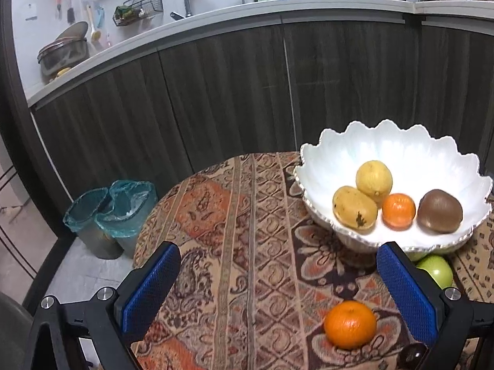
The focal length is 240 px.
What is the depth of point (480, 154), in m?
0.433
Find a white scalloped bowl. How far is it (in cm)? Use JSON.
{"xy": [466, 175], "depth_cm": 28.3}
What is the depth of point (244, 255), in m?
0.288
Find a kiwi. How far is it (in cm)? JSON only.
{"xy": [439, 210], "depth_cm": 24.1}
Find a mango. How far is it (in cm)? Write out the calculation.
Position in the image: (354, 208)
Endpoints: (332, 201), (377, 216)
Size in the image = √((377 - 332)² + (216 - 201)²) = 47 px
Physical size ≈ 5.9 cm
Depth = focal length · physical size / size in the image = 240 · 5.9 / 47 = 30.1 cm
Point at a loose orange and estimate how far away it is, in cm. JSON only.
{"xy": [349, 325], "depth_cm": 16.8}
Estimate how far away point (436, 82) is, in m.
0.569
